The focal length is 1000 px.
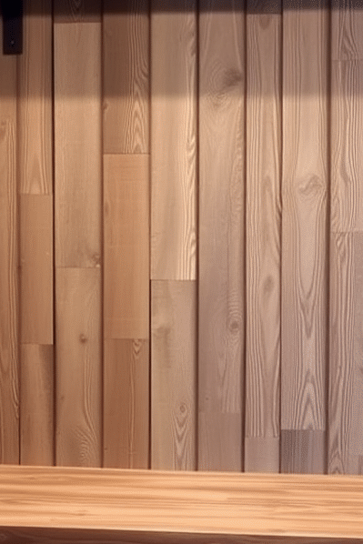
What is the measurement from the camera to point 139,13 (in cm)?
229

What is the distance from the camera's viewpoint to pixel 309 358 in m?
2.25

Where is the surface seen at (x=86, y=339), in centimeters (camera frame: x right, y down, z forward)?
(-22, 16, 231)

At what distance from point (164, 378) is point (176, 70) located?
27.5 inches

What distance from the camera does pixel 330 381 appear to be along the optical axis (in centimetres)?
225

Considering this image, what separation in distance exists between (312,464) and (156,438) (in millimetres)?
360

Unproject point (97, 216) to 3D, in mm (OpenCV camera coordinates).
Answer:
(-192, -127, 2309)

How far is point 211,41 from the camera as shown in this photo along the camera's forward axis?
2.27 m

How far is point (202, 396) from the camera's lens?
7.49 feet

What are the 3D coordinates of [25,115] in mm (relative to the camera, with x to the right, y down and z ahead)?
(-361, -360, 2325)

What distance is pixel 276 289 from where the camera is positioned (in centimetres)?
226

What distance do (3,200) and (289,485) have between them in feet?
3.02

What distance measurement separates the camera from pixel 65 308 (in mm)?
2317

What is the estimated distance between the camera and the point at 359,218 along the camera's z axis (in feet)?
7.35

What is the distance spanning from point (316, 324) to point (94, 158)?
0.63 metres

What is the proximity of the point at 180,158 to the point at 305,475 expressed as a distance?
0.77m

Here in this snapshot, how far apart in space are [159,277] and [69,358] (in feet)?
0.93

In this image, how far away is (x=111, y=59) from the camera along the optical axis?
2.30 metres
